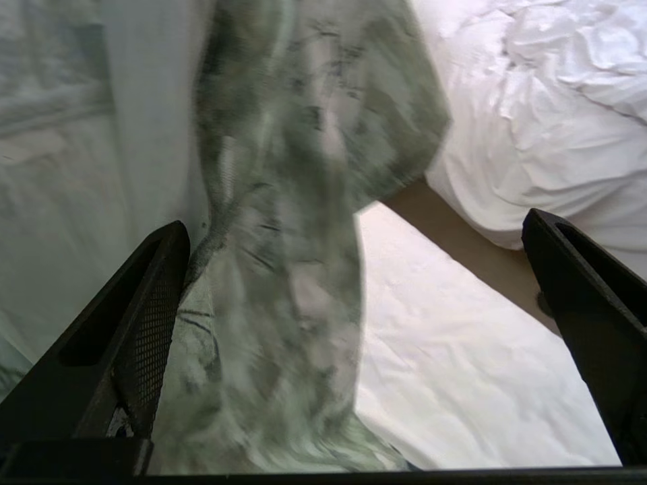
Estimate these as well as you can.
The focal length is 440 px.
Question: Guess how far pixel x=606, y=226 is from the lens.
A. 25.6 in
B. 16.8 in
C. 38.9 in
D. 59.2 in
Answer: C

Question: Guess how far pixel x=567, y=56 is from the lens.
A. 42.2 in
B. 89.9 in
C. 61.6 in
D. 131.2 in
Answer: A

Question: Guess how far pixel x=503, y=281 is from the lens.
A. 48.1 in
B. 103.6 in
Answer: A

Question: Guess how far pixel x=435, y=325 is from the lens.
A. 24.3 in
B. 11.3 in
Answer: A

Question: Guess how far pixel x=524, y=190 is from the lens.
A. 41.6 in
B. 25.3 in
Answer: A

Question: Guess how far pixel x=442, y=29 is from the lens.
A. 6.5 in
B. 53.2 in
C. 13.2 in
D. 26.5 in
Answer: B

